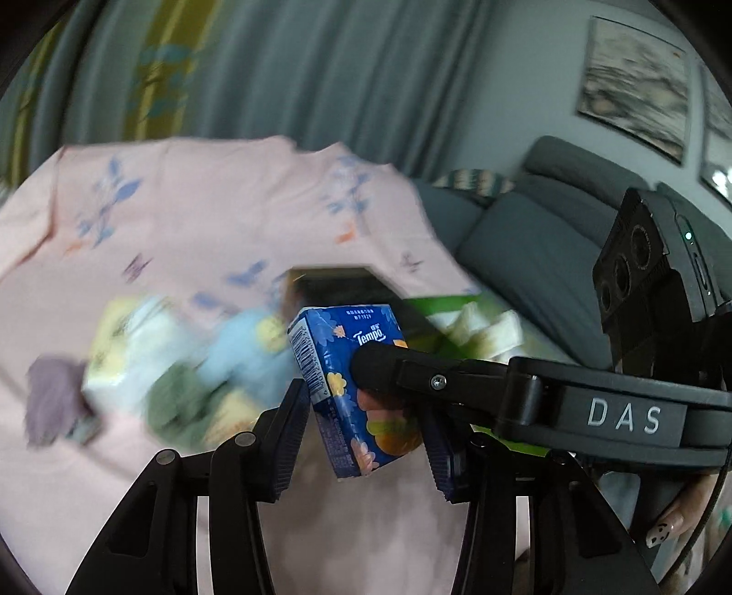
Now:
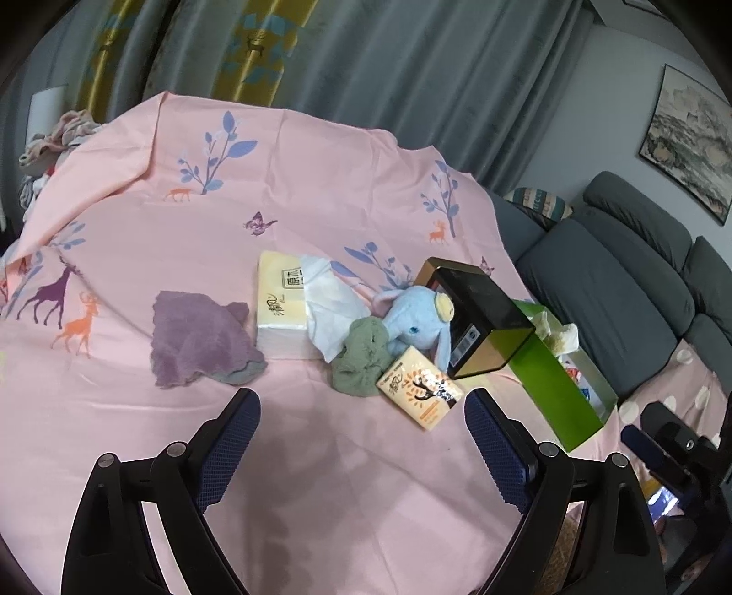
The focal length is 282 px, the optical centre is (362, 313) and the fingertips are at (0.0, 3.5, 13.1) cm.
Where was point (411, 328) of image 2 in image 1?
[238, 366]
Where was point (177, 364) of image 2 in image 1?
[36, 427]
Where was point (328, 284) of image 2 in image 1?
[159, 327]
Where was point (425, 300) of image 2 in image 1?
[241, 330]
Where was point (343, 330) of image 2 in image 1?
[151, 382]
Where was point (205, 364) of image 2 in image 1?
[49, 427]
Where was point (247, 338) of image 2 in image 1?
[77, 399]
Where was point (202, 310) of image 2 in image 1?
[55, 374]
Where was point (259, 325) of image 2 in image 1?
[85, 385]
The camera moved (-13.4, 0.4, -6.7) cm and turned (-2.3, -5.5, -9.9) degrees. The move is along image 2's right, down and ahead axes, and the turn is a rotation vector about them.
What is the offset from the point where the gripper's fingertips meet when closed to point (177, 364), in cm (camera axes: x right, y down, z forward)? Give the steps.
In image 1: (36, 427)
Lens distortion: too large to triangulate
Estimated depth ≈ 19.2 cm
Right of the camera ≈ -15.2 cm
Down from the camera ≈ 4.2 cm
Offset = (right, down, depth) - fingertips = (-15.2, 4.2, 19.2) - (0.0, 3.5, 13.1) = (-15.2, 0.7, 6.1) cm
Would closing now pinch that exact spot? no
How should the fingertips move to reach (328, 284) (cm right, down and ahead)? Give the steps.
In image 1: (159, 327)
Lens distortion: too large to triangulate
Estimated depth ≈ 30.1 cm
Right of the camera = (x - centre x) · depth / focal length = (328 - 362) · 30.1 / 282 = -3.6 cm
Down from the camera = (y - centre y) · depth / focal length = (284 - 313) · 30.1 / 282 = -3.1 cm
Offset = (right, down, depth) - fingertips = (-3.6, -3.1, 30.1) - (0.0, 3.5, 13.1) = (-3.6, -6.6, 17.0) cm
Would closing now pinch that exact spot? no
